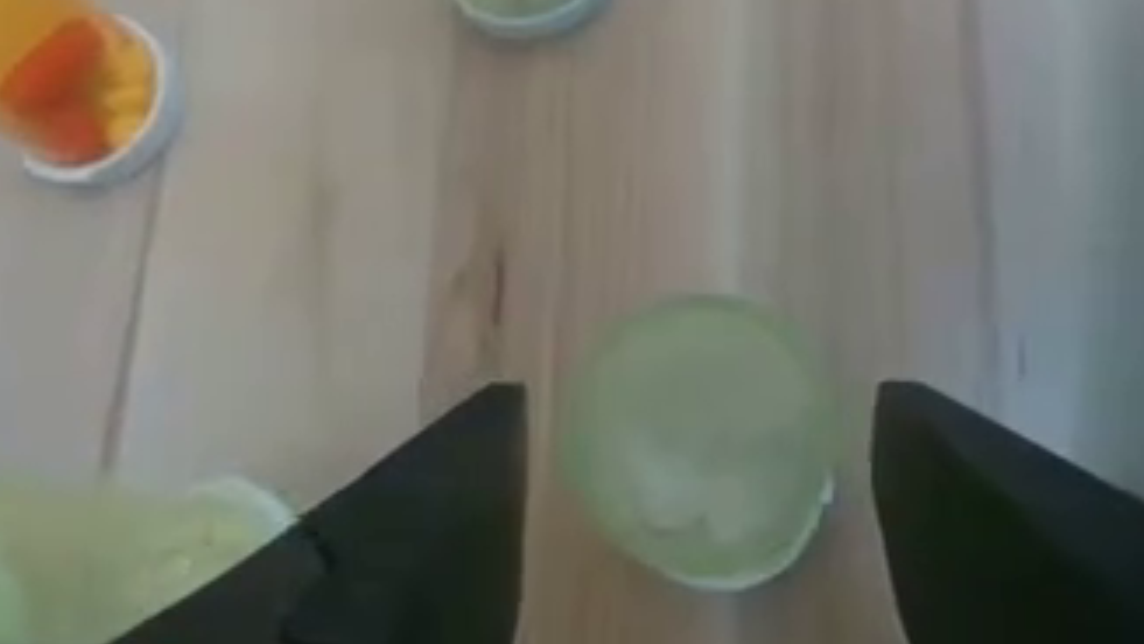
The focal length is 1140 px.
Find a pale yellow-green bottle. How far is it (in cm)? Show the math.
Location: (697, 435)
Edges: (634, 315), (776, 576)
Size in the image = sqrt((776 - 634)^2 + (576 - 315)^2) = 297 px
Actual size ≈ 3.8 cm
Distance = focal length * actual size / size in the image = 1140 * 3.8 / 297 = 14.6 cm
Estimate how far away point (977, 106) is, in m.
0.16
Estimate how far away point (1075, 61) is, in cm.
15.8
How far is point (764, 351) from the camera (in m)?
0.15
